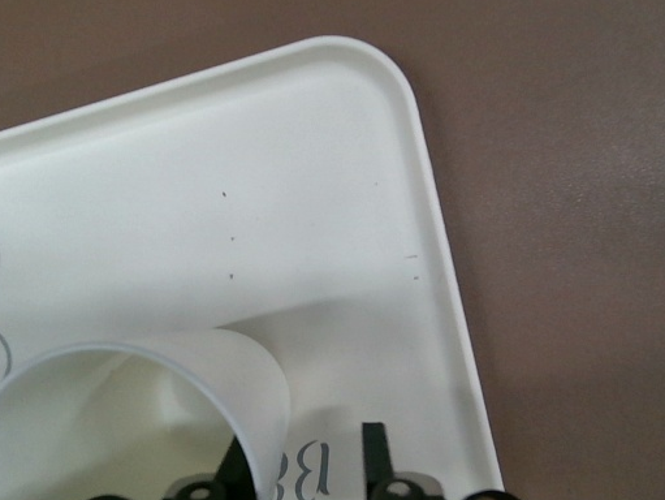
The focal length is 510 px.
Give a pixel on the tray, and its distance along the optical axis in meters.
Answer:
(250, 175), 0.201 meters

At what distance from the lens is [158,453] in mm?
192

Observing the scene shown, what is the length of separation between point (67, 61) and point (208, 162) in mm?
78

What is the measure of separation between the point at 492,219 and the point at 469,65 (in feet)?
0.192

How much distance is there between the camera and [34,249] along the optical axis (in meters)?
0.215

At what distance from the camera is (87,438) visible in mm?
171

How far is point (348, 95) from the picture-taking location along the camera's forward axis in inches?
7.65

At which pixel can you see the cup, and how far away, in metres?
[93, 448], 0.172 metres

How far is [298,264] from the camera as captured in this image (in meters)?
0.197

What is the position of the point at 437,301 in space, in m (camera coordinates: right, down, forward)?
(0.040, 0.019, 0.188)

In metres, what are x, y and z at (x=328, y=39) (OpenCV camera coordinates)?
(-0.001, -0.077, 0.187)

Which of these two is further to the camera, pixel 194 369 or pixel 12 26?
pixel 12 26

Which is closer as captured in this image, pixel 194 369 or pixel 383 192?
pixel 194 369

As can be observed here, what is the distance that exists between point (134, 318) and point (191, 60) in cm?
10.8

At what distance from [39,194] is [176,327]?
82mm

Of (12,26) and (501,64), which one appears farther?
(12,26)

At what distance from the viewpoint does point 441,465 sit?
0.613ft

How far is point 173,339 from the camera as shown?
16.9 cm

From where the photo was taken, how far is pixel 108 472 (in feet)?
0.567
